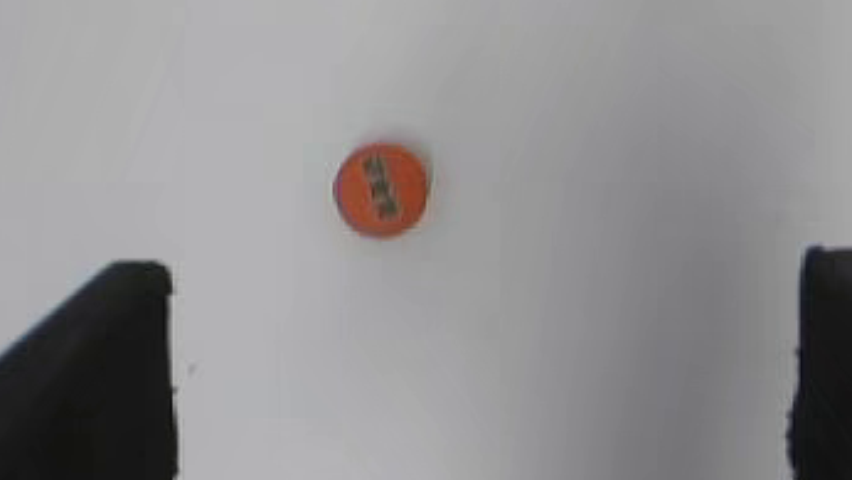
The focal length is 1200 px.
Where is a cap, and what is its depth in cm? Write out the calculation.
Location: (380, 188)
Endpoints: (381, 141), (381, 240)
Span in the image = 240 - 141 = 99 px
Physical span ≈ 3.1 cm
Depth = focal length × physical span / span in the image = 1200 × 3.1 / 99 = 37.6 cm
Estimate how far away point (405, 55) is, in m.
0.396
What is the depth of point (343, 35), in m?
0.397
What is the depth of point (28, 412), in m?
0.088
